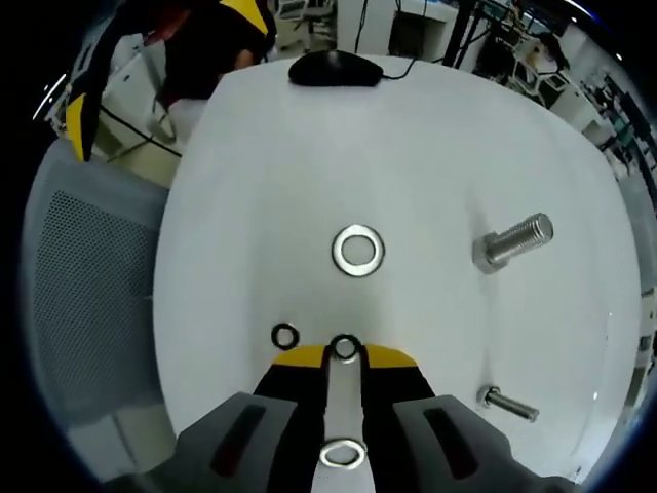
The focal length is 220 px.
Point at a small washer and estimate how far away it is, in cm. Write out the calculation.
Pixel: (356, 230)
Opposite edges: (333, 250), (384, 250)
Size in the image = 384 - 333 = 51 px
Real size: about 3.4 cm
Distance from the camera = focal length * real size / size in the image = 220 * 3.4 / 51 = 14.7 cm
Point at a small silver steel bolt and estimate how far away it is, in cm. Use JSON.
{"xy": [489, 394], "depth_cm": 10.4}
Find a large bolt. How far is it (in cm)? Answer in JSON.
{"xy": [494, 251], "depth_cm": 12.2}
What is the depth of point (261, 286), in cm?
13.8
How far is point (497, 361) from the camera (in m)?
0.118
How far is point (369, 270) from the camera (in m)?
0.139
